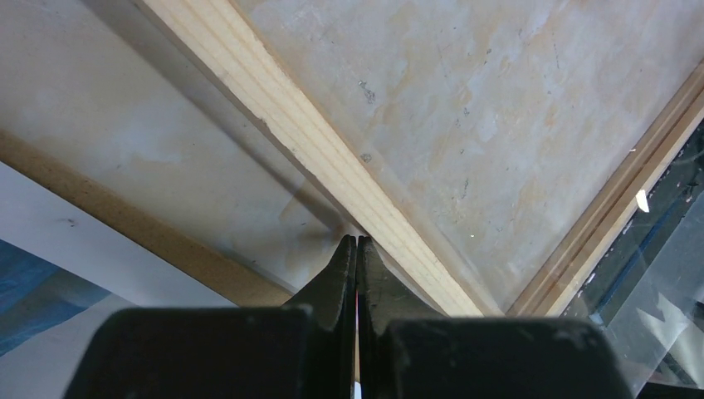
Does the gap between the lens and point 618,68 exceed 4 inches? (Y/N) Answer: Y
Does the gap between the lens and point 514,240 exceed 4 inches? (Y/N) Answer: Y
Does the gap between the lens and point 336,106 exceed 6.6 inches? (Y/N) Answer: N
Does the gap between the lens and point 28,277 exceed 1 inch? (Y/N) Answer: Y
